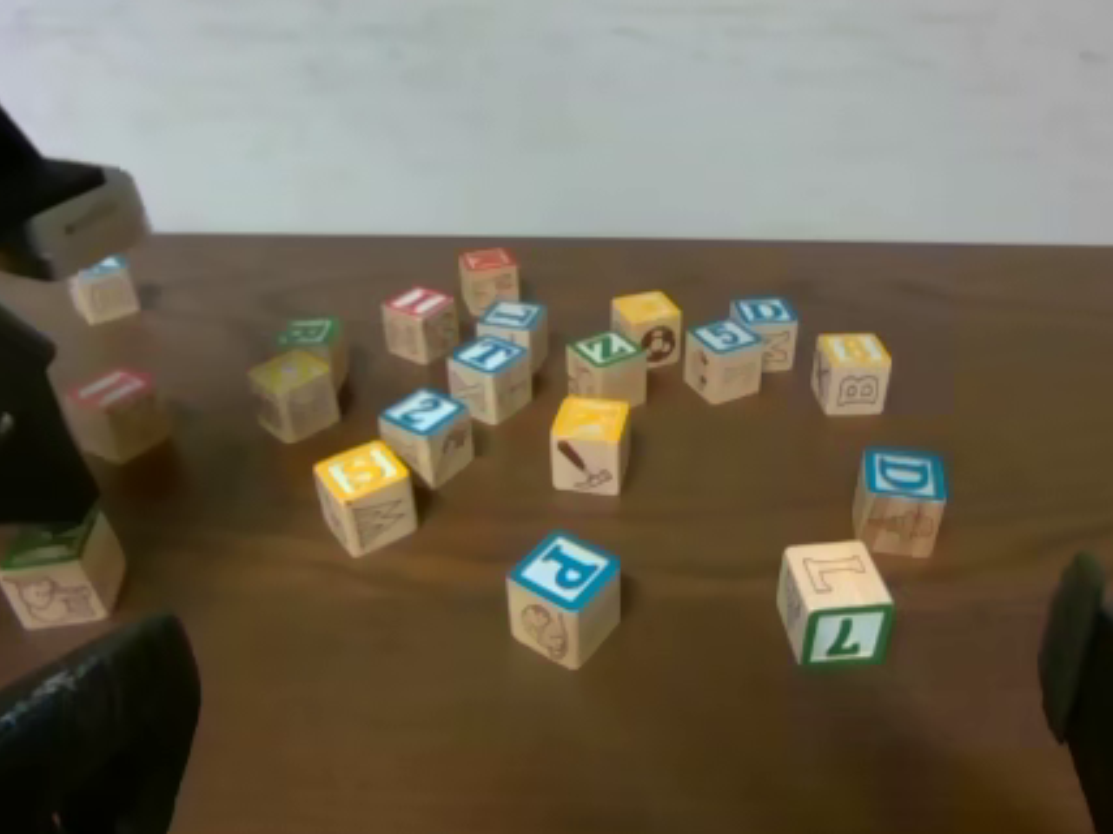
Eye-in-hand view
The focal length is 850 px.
Would the blue-faced cube at <564, 579> make it through a 9 cm-wide passage? Yes or no? -> Yes
